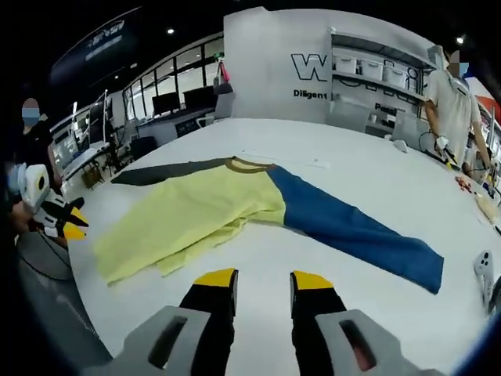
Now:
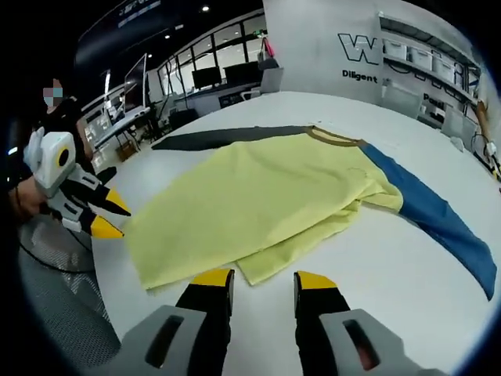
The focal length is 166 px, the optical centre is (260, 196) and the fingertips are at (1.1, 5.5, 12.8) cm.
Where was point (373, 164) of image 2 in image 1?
[272, 186]
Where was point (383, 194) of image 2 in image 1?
[265, 211]
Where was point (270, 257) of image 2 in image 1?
[173, 259]
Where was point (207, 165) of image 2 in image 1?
[147, 199]
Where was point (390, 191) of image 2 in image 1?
[276, 208]
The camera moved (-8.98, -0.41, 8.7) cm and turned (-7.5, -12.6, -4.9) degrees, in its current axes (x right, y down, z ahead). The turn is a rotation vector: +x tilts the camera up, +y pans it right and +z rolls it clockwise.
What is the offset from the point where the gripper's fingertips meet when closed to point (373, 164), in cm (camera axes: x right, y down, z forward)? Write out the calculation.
Match in image 1: (272, 186)
Lens distortion: too large to triangulate
Estimated depth ≈ 23.0 cm
Right of the camera ≈ 19.1 cm
Down from the camera ≈ -5.3 cm
From the fingertips = (right, down, depth) - fingertips = (19.1, -5.3, 23.0) - (1.1, 5.5, 12.8) = (18.0, -10.8, 10.2) cm
Would closing now pinch that exact spot? no
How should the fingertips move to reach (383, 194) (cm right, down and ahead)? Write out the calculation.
Match in image 1: (265, 211)
Lens distortion: too large to triangulate
Estimated depth ≈ 16.3 cm
Right of the camera ≈ 15.3 cm
Down from the camera ≈ -0.2 cm
From the fingertips = (right, down, depth) - fingertips = (15.3, -0.2, 16.3) - (1.1, 5.5, 12.8) = (14.2, -5.7, 3.5) cm
Would closing now pinch that exact spot? no
